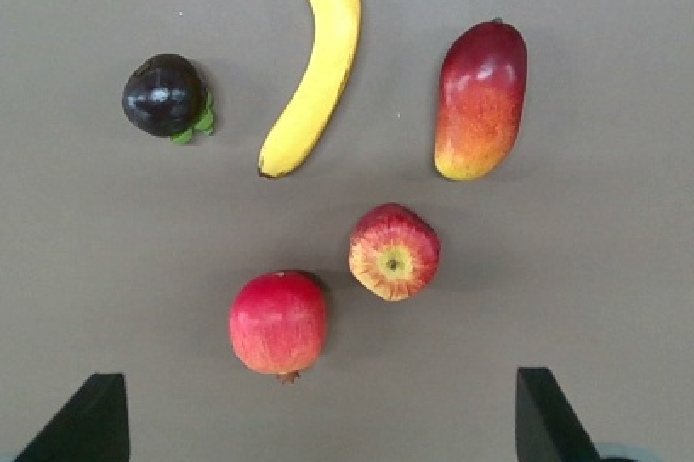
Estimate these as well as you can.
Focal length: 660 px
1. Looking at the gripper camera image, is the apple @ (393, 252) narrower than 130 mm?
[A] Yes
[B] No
A
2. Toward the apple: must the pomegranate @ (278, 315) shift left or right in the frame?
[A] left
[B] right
B
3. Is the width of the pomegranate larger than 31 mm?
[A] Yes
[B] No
A
